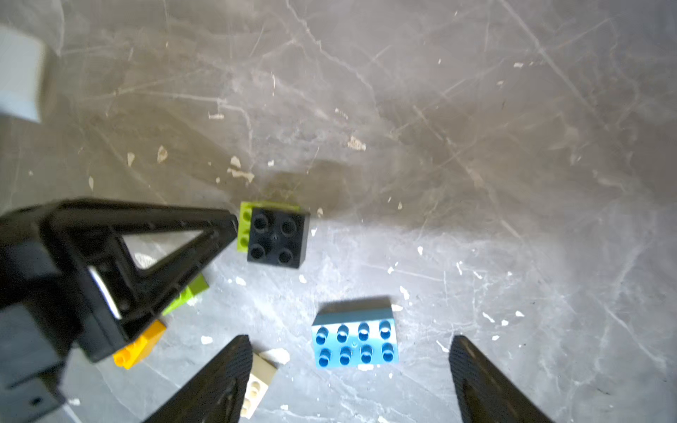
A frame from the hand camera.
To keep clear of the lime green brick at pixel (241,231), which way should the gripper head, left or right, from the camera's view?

right

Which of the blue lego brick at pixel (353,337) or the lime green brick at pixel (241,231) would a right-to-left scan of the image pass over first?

the blue lego brick

